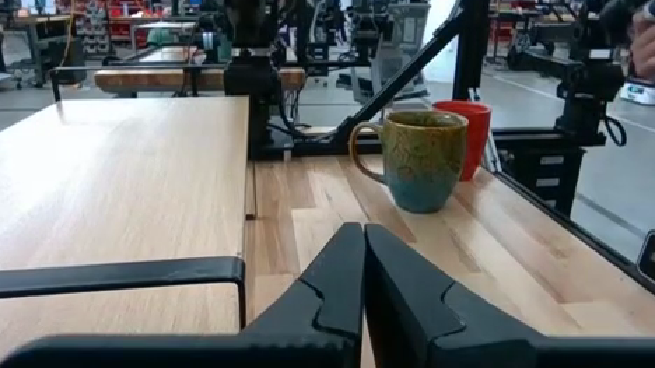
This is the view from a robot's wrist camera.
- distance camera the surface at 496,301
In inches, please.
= 16.1
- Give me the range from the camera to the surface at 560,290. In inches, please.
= 16.7
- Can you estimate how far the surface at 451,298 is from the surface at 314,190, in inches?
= 22.2
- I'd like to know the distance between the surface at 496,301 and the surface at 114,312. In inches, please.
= 13.5
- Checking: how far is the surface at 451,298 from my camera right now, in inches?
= 2.7
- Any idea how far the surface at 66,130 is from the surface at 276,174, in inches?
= 13.7
